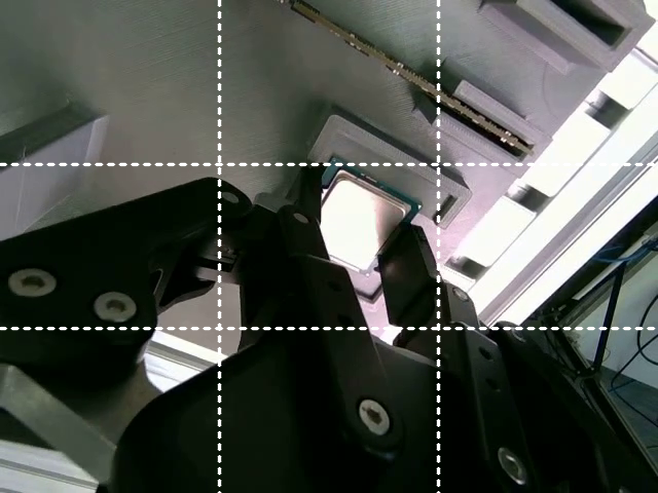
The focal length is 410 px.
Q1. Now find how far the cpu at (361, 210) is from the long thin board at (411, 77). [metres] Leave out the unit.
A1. 0.049

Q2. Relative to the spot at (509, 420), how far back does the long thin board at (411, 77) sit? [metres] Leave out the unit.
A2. 0.037

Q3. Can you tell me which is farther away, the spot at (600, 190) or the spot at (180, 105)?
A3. spot at (600, 190)

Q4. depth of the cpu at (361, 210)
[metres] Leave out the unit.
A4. 0.145

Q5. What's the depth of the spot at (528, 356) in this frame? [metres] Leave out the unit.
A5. 0.103

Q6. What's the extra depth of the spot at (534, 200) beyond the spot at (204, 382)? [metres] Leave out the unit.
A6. 0.102

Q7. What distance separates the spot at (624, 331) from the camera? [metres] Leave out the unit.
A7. 1.169

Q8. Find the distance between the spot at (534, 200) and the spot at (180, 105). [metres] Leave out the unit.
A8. 0.142

